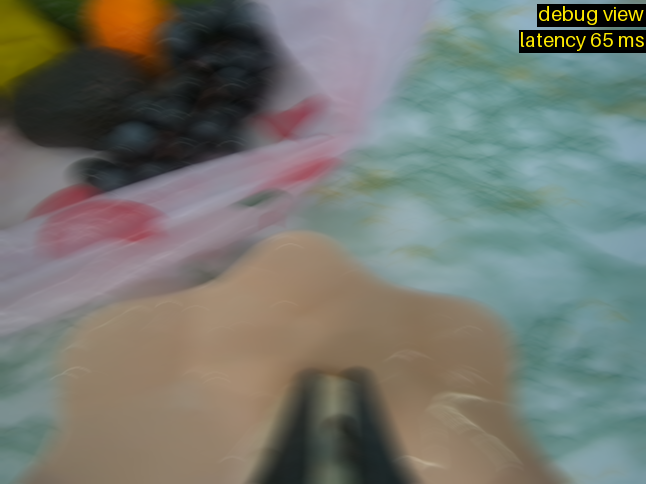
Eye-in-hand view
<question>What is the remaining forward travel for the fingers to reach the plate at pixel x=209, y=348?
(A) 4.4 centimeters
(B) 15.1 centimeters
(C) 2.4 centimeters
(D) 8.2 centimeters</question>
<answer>(A)</answer>
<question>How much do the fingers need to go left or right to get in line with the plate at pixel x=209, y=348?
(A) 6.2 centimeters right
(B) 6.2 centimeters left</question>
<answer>(B)</answer>
